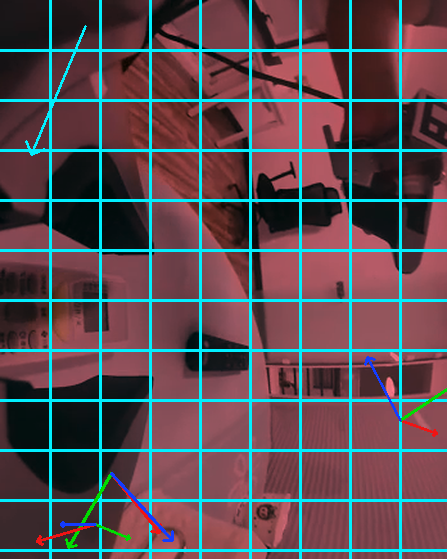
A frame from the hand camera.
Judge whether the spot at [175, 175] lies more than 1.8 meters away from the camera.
no
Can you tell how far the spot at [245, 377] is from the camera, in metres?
around 0.32 meters
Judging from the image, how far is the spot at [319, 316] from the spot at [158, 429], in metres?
around 2.08 meters
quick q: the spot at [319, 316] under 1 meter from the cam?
no
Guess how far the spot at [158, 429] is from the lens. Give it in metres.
around 0.15 meters
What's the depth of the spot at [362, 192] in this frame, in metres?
around 0.19 meters
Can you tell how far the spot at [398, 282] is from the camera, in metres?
around 1.52 meters
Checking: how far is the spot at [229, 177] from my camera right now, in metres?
around 2.14 meters
